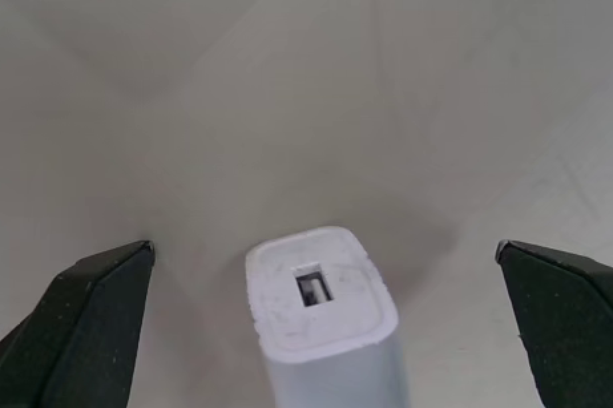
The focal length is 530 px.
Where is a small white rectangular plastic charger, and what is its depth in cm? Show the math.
Pixel: (326, 356)
Opposite edges: (276, 402), (403, 367)
Span in pixels = sqrt((403 - 276)^2 + (402 - 367)^2) = 132 px
True span ≈ 2.2 cm
Distance from the camera = focal length * true span / span in pixels = 530 * 2.2 / 132 = 8.8 cm
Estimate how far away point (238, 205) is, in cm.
10.4
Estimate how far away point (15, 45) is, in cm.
8.7
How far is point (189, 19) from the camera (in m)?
0.088
